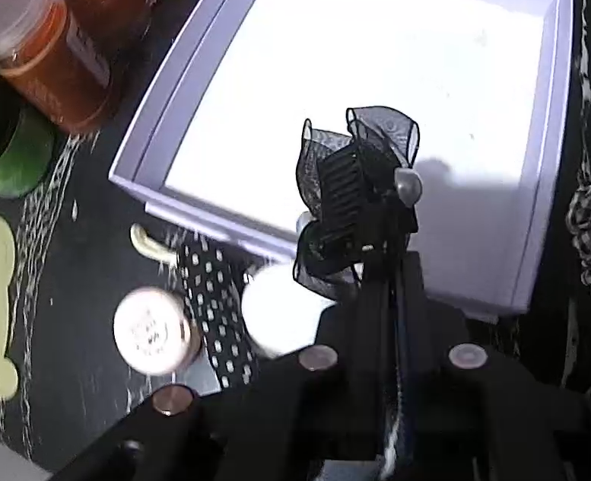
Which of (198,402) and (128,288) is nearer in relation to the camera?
(198,402)

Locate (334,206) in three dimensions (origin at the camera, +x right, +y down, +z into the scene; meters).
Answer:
(0.011, -0.010, 0.136)

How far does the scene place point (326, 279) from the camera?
14.1 cm

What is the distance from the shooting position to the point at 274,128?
0.307 metres

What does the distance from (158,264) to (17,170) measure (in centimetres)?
12.2

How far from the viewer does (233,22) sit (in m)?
0.313

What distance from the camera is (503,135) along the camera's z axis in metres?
0.279

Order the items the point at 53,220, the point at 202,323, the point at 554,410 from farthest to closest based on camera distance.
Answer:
the point at 53,220 → the point at 202,323 → the point at 554,410

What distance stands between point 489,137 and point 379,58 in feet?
0.311

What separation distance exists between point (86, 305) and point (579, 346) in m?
0.328

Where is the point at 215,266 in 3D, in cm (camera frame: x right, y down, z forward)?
(-4.5, 1.5, 25.8)

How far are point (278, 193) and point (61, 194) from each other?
17.2 centimetres

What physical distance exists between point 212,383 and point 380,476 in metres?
0.114

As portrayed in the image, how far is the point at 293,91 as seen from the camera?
12.16 inches

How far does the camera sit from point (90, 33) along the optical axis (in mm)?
282

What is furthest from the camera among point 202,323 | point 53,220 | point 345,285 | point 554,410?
point 53,220

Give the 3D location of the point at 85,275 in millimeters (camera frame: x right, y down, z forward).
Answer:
(-152, 31, 313)

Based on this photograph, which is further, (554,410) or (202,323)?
(202,323)

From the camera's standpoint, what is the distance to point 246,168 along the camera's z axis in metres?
0.305

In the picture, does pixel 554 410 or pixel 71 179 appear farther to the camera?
pixel 71 179

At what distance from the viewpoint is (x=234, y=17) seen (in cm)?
30.9

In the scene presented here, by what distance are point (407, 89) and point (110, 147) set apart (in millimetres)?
221

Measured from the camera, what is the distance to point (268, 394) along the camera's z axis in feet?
0.257
